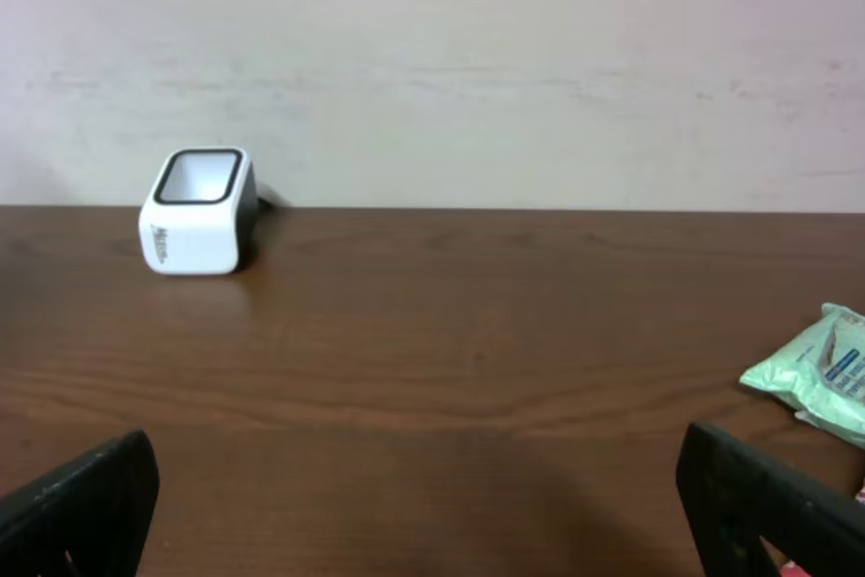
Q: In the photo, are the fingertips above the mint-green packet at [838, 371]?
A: No.
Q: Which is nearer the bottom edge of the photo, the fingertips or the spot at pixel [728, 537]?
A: The spot at pixel [728, 537] is nearer the bottom of the photo than the fingertips.
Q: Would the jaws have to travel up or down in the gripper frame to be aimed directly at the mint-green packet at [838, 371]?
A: The gripper should go down.
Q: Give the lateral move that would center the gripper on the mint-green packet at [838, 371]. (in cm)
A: Close to 27.4 cm to the right.
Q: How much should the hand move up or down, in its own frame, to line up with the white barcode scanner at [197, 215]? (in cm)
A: Move the gripper 6.1 cm down.
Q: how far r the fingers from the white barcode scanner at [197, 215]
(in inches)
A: 16.4 in, roughly.
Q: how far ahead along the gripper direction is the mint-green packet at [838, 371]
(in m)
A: 0.208 m forward.
